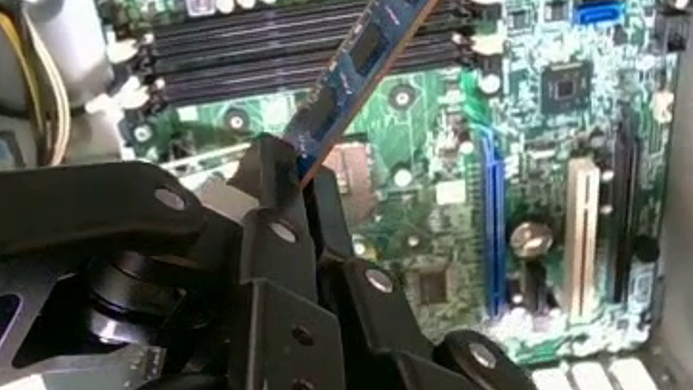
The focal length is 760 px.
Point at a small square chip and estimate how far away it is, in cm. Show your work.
Pixel: (563, 83)
Endpoints: (542, 88), (590, 88)
Size in the image = 590 - 542 = 48 px
Real size ≈ 2.1 cm
Distance = focal length · real size / size in the image = 760 · 2.1 / 48 = 33.2 cm
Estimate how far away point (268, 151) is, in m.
0.152
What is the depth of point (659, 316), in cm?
38.9
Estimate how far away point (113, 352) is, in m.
0.108
